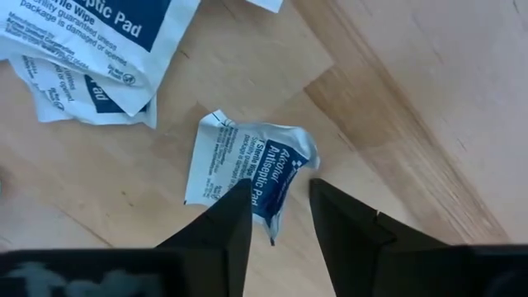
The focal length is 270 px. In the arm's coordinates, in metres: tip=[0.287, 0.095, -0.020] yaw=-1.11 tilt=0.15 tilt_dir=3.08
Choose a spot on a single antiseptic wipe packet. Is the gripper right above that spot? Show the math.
Single antiseptic wipe packet: pixel (247, 161)
Spot straight below the gripper: (290, 195)
Offset right in the picture ~ -0.017 m
Offset up in the picture ~ 0.015 m
Picture right, in the arm's axes = (cos(yaw), sin(yaw)) = (cos(-1.11), sin(-1.11)) = (0.445, -0.896)
Picture up, in the arm's axes = (-sin(yaw), cos(yaw)) = (0.896, 0.445)
Move = offset right * picture right + offset up * picture up = -0.017 * (0.445, -0.896) + 0.015 * (0.896, 0.445) = (0.006, 0.022) m
Target = tip + move = (0.287, 0.095) + (0.006, 0.022) = (0.293, 0.117) m
Length of the move = sqrt(0.006**2 + 0.022**2) = 0.023 m
Lined up (within 0.02 m)? 0.023 >= 0.02, so no
